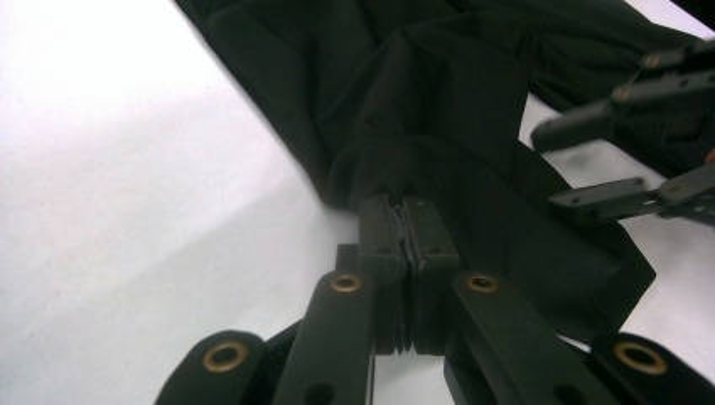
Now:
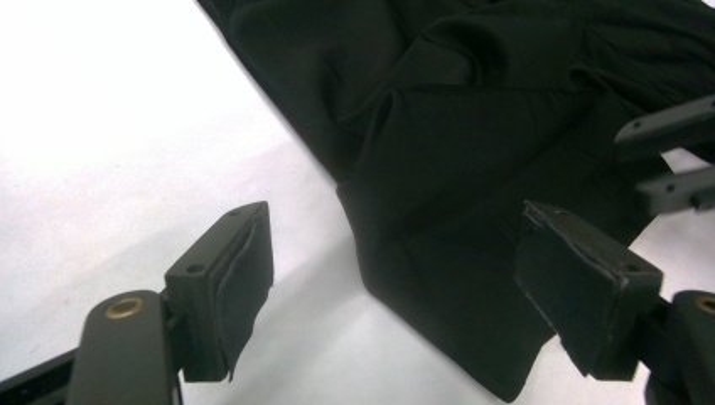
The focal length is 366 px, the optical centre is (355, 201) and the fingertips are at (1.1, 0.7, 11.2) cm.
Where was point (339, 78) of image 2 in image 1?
[317, 79]
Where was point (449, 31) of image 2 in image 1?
[418, 37]
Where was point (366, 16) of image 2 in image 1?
[342, 17]
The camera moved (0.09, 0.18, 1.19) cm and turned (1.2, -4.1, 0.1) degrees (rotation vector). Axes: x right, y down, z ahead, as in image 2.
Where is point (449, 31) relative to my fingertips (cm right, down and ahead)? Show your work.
In image 1: (418, 37)
Lens distortion: small
Without the rotation = (418, 37) rotated by (-1.2, 4.1, -0.1) degrees = (444, 44)
Parallax in y = 44 - 31 = 13 px
Pixels from centre = 44 - 201 = -157 px
Depth = (focal length * move down - pixels from centre * move ahead) / parallax = (366 * 0.18 - (-157) * 1.19) / 13 = (65.88 - (-186.83)) / 13 = 252.71 / 13 = 19.4 cm
Right of the camera = (x - centre x) * depth / focal length = (449 - 355) * 19.4 / 366 = 5.0 cm
Down from the camera = (y - centre y) * depth / focal length = (31 - 201) * 19.4 / 366 = -9.0 cm
Offset = (right, down, depth) - fingertips = (5.0, -9.0, 19.4) - (1.1, 0.7, 11.2) = (3.9, -9.7, 8.2) cm
Is that point where the fingertips would close? no
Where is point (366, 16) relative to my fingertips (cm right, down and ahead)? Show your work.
In image 1: (342, 17)
Lens distortion: small, but the parallax is too slight for a reliable depth
Estimated depth ≈ 20.8 cm
Right of the camera = (x - centre x) * depth / focal length = (366 - 355) * 20.8 / 366 = 0.6 cm
Down from the camera = (y - centre y) * depth / focal length = (16 - 201) * 20.8 / 366 = -10.5 cm
Offset = (right, down, depth) - fingertips = (0.6, -10.5, 20.8) - (1.1, 0.7, 11.2) = (-0.5, -11.2, 9.6) cm
Is that point where the fingertips would close? no
